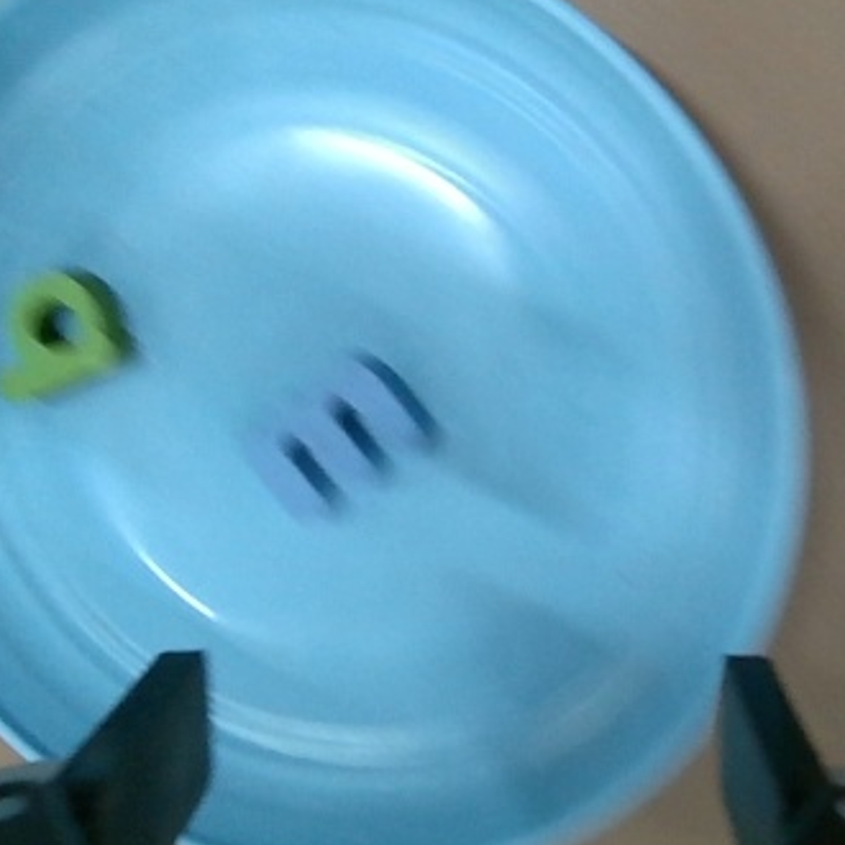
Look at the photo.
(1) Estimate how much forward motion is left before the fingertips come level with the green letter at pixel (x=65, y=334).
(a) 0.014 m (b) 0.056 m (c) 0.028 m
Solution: (b) 0.056 m
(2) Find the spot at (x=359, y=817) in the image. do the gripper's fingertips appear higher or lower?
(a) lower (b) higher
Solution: (b) higher
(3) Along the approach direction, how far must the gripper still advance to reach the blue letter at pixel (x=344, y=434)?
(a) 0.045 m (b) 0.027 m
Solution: (a) 0.045 m
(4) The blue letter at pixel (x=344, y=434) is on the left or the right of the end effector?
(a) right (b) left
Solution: (b) left
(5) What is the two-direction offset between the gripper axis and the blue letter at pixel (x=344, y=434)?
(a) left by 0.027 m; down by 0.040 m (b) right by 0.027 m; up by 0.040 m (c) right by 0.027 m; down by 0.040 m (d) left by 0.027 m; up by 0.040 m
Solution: (d) left by 0.027 m; up by 0.040 m
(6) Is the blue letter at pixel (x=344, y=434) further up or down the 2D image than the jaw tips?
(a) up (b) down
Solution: (a) up
